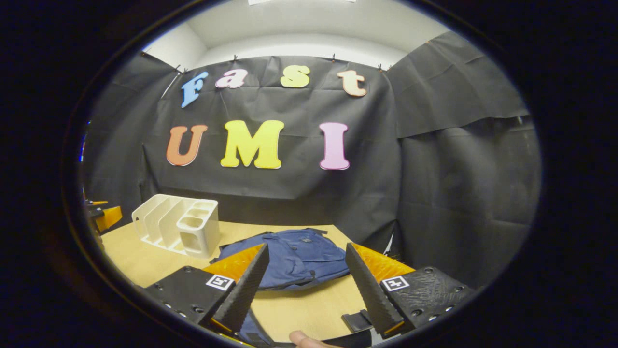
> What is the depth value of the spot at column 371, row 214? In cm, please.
about 85.5 cm
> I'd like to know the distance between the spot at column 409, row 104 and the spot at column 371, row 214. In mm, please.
about 802 mm
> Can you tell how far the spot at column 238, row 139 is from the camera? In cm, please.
about 80.1 cm
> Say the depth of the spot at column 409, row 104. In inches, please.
about 26.8 in
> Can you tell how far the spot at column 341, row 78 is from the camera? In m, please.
about 0.856 m
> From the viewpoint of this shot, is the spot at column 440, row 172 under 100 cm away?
yes
